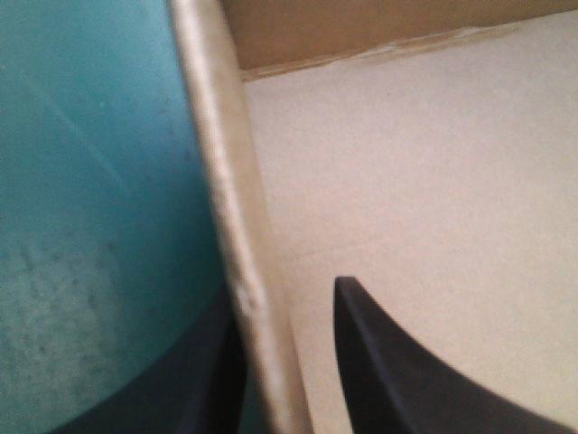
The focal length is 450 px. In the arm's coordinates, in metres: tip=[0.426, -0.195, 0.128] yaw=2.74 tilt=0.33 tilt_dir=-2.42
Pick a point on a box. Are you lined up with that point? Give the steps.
Box: at (390, 140)
Going straight down, the gripper lands at: (271, 272)
Gap right in the picture ≈ 0.047 m
Gap up in the picture ≈ 0.048 m
Picture right, in the arm's axes = (cos(yaw), sin(yaw)) = (cos(2.74), sin(2.74)) = (-0.920, 0.391)
Picture up, in the arm's axes = (-sin(yaw), cos(yaw)) = (-0.391, -0.920)
Move = gap right × picture right + gap up × picture up = 0.047 × (-0.920, 0.391) + 0.048 × (-0.391, -0.920) = (-0.062, -0.026) m
Goal = tip + move = (0.426, -0.195) + (-0.062, -0.026) = (0.364, -0.221) m
Length of the move = √((-0.062)² + (-0.026)²) = 0.067 m
Lined up (within 0.02 m)? 0.067 ≥ 0.02, so no
